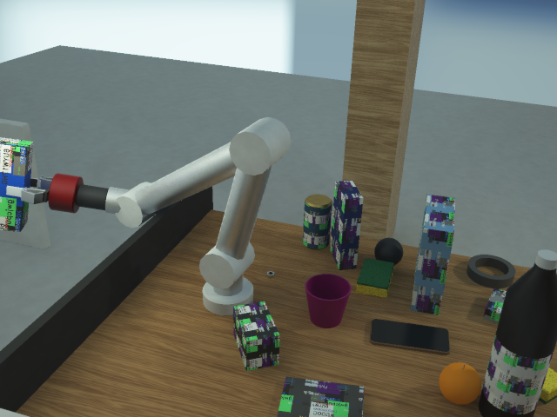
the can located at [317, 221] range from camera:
54 inches
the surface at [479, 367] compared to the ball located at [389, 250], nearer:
the surface at [479, 367]
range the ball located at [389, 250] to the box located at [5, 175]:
34 inches
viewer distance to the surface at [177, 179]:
47 inches
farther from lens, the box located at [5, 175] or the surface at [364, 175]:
the surface at [364, 175]
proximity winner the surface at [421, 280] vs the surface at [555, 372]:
the surface at [555, 372]
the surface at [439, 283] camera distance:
46 inches
